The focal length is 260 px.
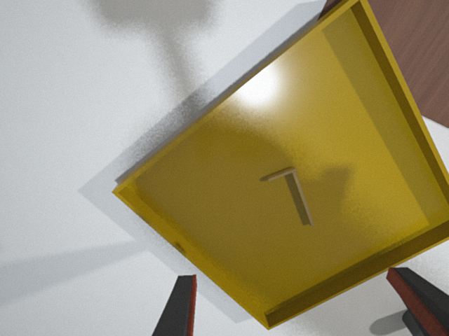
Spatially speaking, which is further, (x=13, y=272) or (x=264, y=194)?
(x=13, y=272)

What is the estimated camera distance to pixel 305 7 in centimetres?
14.4

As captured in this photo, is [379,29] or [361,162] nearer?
[379,29]

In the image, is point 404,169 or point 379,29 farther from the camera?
point 404,169

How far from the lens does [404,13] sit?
0.477ft

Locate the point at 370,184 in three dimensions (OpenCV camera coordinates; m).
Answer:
(0.106, 0.011, 0.187)

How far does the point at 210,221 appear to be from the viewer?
0.20 metres

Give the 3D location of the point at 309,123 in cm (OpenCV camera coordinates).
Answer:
(5.5, -2.9, 16.8)

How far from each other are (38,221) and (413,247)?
294 mm

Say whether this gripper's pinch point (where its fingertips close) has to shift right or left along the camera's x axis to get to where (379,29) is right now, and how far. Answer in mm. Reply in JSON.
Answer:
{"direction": "right", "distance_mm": 48}

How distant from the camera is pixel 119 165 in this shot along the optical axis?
0.18 meters

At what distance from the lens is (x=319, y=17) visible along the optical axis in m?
0.14

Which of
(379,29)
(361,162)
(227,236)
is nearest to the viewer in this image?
(379,29)

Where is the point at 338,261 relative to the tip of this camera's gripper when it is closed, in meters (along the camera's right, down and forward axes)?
(0.063, 0.027, 0.093)

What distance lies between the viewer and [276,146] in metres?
0.17

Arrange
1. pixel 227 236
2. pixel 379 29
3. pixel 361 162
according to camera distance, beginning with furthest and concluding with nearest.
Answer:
pixel 227 236 → pixel 361 162 → pixel 379 29

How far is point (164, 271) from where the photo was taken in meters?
0.22

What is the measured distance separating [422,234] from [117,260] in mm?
250

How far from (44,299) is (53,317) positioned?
25 millimetres

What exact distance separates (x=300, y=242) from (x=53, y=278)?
0.21 meters

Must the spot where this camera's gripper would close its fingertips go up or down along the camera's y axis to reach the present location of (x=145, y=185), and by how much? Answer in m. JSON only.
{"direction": "up", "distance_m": 0.039}

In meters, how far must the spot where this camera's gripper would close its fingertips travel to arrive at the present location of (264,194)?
0.07

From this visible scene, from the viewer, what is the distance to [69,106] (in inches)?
6.46

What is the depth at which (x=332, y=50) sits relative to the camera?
15.0 cm

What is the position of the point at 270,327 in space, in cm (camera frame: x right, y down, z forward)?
(4.1, 14.5, 23.3)

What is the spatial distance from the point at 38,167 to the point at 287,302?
0.23m

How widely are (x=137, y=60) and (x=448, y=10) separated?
180 millimetres
